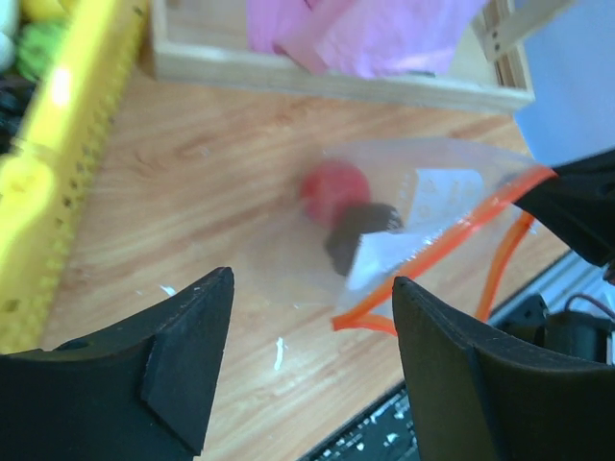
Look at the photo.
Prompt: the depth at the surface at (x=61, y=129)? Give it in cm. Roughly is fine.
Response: 17 cm

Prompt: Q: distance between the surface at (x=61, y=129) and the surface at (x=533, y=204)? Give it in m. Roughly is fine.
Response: 0.27 m

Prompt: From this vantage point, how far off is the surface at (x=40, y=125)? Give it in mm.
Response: 163 mm

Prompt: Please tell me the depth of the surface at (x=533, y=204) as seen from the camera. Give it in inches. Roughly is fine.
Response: 10 in

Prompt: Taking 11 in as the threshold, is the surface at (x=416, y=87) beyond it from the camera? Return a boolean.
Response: True

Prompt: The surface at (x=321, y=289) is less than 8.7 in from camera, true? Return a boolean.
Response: False

